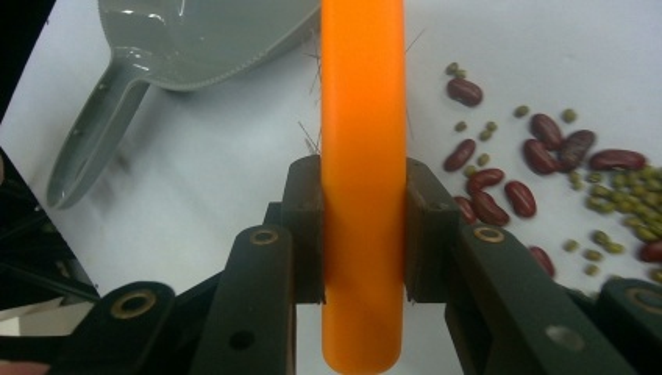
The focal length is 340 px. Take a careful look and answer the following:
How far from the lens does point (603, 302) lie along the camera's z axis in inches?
2.22

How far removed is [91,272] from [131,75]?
0.153 m

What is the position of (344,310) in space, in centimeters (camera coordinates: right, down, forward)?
(0.3, 2.8, 7.8)

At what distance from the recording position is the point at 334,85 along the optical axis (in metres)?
0.074

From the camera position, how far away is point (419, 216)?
2.74 inches

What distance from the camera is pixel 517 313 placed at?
48mm

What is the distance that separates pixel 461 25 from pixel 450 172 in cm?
6.6

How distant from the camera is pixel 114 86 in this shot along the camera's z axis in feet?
0.654

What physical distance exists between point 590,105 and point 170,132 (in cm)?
22.7

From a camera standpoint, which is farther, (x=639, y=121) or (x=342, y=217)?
(x=639, y=121)

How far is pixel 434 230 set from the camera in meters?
0.069

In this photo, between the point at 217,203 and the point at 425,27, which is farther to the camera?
the point at 217,203

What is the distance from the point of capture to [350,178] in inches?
2.92

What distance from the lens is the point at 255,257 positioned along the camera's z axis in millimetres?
62

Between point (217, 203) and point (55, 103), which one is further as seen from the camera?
point (55, 103)

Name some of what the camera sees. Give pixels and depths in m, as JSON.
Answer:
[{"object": "beans", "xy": [539, 157], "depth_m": 0.134}]

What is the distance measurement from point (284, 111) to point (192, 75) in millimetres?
56

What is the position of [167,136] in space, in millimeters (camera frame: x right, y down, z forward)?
(-108, -34, 225)
